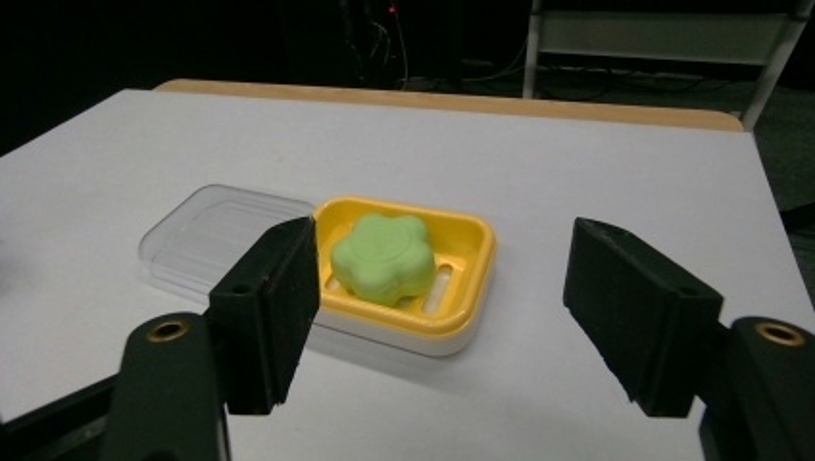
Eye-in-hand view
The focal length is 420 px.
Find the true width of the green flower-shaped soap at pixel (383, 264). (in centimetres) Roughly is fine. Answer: About 6 cm, judging by the image.
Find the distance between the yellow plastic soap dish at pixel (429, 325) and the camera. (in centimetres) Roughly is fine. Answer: About 22 cm.
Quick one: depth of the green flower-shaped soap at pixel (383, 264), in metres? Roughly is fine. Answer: It's roughly 0.24 m from the lens.
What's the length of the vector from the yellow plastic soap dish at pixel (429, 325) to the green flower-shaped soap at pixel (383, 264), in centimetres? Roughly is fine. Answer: The distance is about 5 cm.
